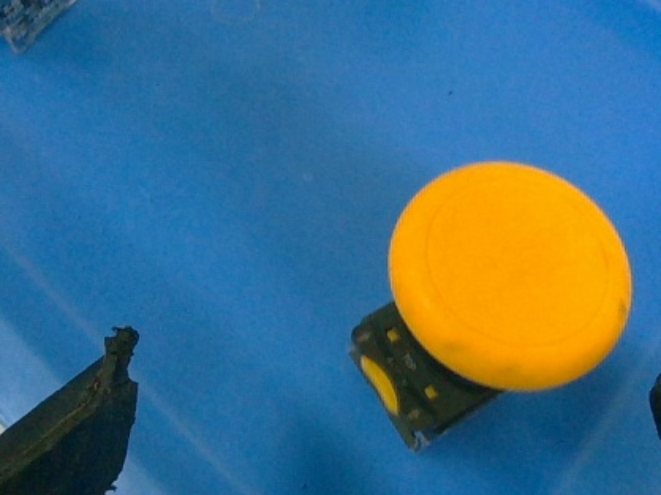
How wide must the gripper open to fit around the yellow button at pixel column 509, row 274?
1.4 in
